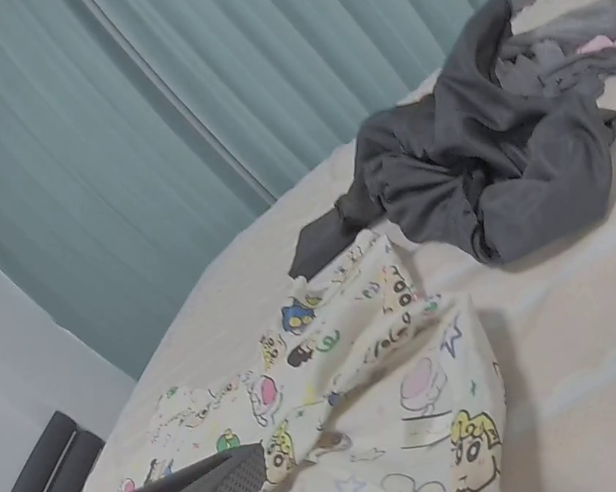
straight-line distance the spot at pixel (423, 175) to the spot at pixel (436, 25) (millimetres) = 1325
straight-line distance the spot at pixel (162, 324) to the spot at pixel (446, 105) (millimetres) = 2273
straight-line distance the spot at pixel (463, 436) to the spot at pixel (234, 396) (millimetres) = 332
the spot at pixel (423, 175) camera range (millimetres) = 352
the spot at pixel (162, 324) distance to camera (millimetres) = 2270
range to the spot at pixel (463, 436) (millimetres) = 145
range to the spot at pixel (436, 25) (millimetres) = 1333
